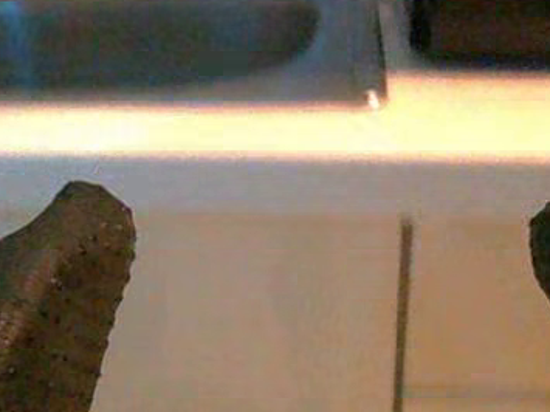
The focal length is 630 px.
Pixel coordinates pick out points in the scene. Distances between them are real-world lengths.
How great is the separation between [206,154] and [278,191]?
4.0 cm

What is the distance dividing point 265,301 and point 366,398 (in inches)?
3.97

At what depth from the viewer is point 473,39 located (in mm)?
398

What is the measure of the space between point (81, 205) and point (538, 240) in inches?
2.82

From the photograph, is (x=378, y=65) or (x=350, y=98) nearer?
(x=350, y=98)

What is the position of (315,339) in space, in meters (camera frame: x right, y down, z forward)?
(0.024, 0.081, 0.380)

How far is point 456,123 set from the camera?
32.6 cm

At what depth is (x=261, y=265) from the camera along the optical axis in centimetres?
35.1

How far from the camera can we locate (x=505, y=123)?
1.059 feet

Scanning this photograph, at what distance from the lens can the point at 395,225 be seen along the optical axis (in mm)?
325

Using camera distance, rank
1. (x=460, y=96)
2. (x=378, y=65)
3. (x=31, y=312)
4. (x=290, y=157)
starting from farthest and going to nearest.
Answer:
(x=378, y=65), (x=460, y=96), (x=290, y=157), (x=31, y=312)

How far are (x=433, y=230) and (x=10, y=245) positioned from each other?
27.6 centimetres

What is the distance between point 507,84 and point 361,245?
5.59 inches

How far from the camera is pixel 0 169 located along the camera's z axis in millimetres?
330

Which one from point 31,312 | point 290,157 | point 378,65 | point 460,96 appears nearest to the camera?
point 31,312

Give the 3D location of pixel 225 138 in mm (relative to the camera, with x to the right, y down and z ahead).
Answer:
(-26, -35, 327)

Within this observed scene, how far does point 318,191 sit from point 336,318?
0.314ft

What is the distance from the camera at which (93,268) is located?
84 mm

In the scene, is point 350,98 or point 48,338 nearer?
point 48,338

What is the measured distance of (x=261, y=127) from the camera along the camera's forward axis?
338mm

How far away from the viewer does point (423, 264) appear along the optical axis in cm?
34.2

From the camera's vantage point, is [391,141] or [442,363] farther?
[442,363]

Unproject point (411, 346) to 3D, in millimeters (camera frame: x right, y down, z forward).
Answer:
(82, 84, 376)
